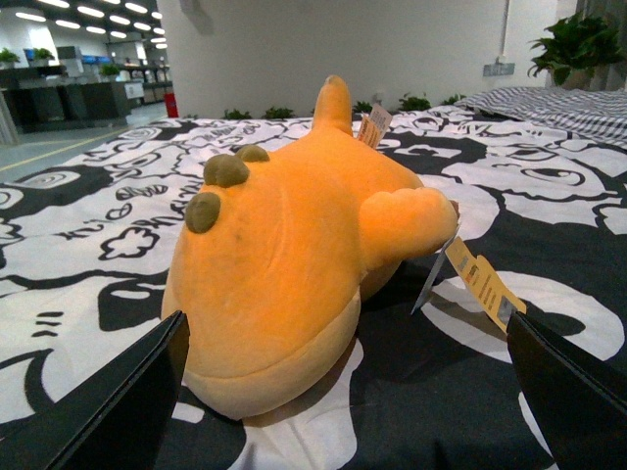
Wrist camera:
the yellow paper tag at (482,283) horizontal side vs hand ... Right
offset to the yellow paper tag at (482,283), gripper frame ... 101 mm to the right, 81 mm down, 127 mm forward
